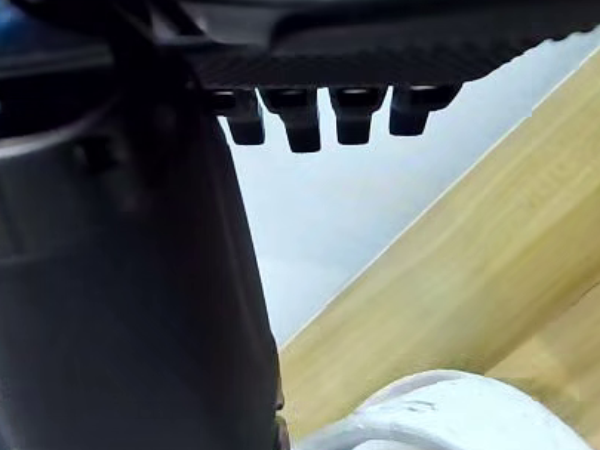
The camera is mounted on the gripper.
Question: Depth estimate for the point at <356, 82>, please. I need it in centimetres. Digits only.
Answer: 6.4

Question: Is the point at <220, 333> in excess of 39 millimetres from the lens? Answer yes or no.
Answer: Yes.

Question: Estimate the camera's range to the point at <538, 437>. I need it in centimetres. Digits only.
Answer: 10.5

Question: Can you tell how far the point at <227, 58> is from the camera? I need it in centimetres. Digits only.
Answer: 5.7

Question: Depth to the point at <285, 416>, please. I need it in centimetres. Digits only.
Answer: 17.6

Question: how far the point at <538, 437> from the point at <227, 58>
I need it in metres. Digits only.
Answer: 0.106

